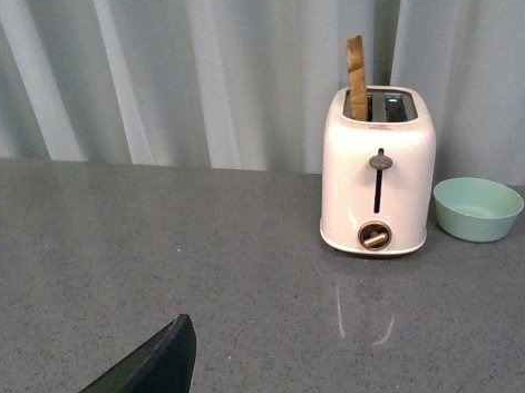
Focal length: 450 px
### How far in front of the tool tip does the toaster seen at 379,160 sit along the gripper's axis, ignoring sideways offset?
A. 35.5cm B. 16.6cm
A

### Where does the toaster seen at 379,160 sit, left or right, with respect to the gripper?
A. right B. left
A

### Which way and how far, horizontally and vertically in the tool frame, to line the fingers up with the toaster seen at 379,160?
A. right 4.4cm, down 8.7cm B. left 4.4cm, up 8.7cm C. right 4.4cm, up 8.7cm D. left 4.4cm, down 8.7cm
A

